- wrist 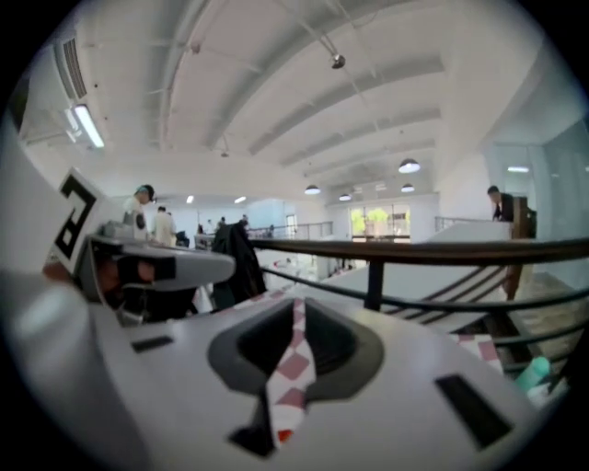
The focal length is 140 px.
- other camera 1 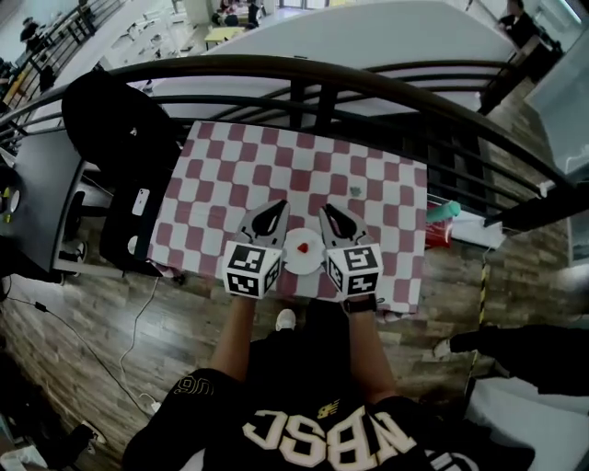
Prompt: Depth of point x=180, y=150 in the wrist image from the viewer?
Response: 2.83m.

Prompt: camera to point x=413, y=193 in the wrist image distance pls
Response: 4.55m.

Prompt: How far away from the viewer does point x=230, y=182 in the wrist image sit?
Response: 3.91m.

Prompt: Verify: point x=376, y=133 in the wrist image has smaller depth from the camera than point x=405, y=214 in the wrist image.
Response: Yes.

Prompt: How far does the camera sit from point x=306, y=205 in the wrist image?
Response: 6.22m.

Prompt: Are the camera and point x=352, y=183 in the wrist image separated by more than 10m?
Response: No.

